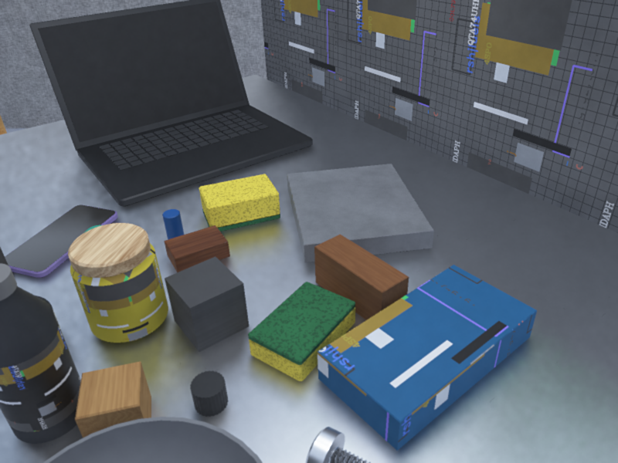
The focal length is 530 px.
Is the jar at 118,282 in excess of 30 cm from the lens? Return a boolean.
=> true
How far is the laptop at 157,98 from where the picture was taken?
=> 93.1 cm
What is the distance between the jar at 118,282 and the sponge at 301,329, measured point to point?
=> 16.8 cm
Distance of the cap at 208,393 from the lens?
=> 42.5 cm
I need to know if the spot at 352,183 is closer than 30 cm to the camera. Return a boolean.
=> false
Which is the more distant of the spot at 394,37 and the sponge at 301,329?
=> the spot at 394,37
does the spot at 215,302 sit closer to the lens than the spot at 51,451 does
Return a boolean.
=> false
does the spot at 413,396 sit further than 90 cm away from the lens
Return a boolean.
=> false
